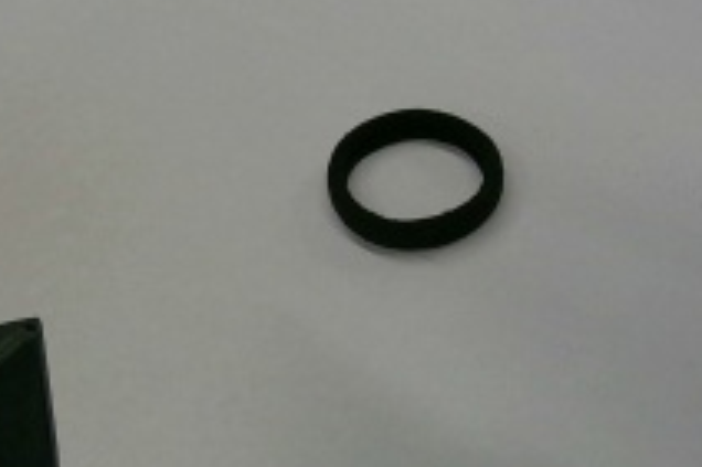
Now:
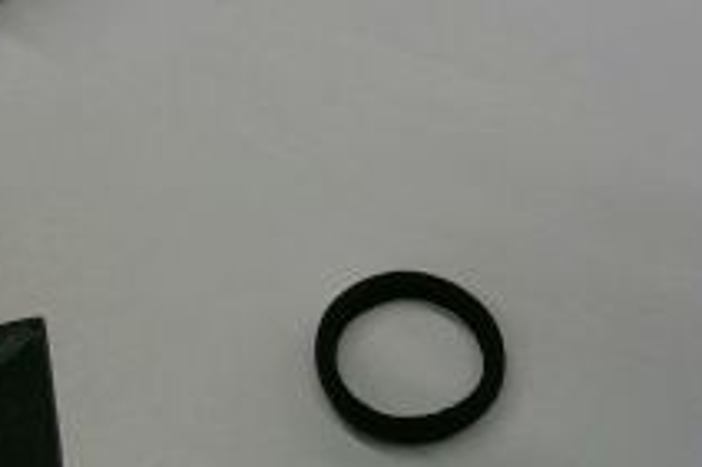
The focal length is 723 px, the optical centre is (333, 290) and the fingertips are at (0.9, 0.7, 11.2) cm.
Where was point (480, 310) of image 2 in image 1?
[480, 137]
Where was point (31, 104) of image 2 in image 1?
[64, 12]
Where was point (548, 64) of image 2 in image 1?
out of view
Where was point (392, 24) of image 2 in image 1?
out of view
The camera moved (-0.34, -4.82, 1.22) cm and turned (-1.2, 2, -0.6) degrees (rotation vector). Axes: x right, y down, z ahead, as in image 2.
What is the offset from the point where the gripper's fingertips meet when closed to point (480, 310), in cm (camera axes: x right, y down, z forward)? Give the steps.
In image 1: (480, 137)
Lens distortion: small
With the camera's turn undone = (480, 137) rotated by (1.2, -2, 0.6) degrees = (456, 124)
Parallax in y = 124 - 310 = -186 px
Pixels from centre = 124 - 290 = -166 px
Depth = (focal length · move down - pixels from centre · move ahead) / parallax = (723 · (-4.82) - (-166) · 1.22) / (-186) = (-3484.86 - (-202.52)) / (-186) = -3282.34 / (-186) = 17.6 cm
Right of the camera = (x - centre x) · depth / focal length = (480 - 333) · 17.6 / 723 = 3.6 cm
Down from the camera = (y - centre y) · depth / focal length = (310 - 290) · 17.6 / 723 = 0.5 cm
From the fingertips = (right, down, depth) - fingertips = (3.6, 0.5, 17.6) - (0.9, 0.7, 11.2) = (2.7, -0.2, 6.4) cm
Between the fingers? no
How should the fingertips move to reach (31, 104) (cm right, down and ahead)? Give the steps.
In image 1: (64, 12)
Lens distortion: small
With the camera's turn undone = (64, 12) rotated by (1.2, -2, 0.6) degrees = (36, -13)
Parallax in y = -13 - 104 = -117 px
Pixels from centre = -13 - 290 = -303 px
Depth = (focal length · move down - pixels from centre · move ahead) / parallax = (723 · (-4.82) - (-303) · 1.22) / (-117) = (-3484.86 - (-369.66)) / (-117) = -3115.2 / (-117) = 26.6 cm
Right of the camera = (x - centre x) · depth / focal length = (31 - 333) · 26.6 / 723 = -11.1 cm
Down from the camera = (y - centre y) · depth / focal length = (104 - 290) · 26.6 / 723 = -6.8 cm
From the fingertips = (right, down, depth) - fingertips = (-11.1, -6.8, 26.6) - (0.9, 0.7, 11.2) = (-12.0, -7.5, 15.4) cm
Between the fingers? no
